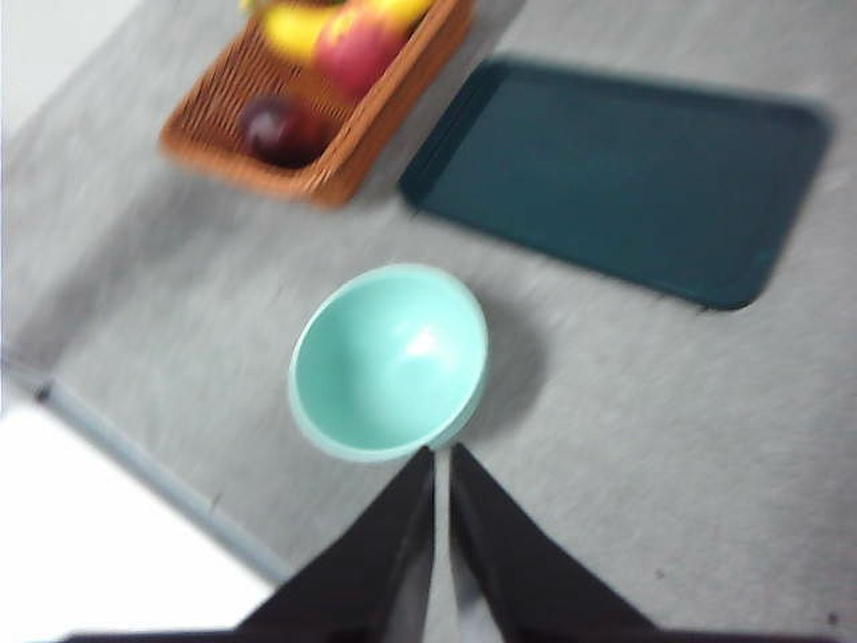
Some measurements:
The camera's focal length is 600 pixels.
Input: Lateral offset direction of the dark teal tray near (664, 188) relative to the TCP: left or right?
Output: Right
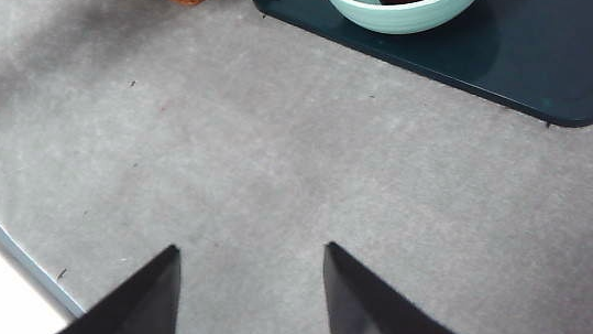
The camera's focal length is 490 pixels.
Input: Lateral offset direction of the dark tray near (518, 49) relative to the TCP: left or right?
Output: Right
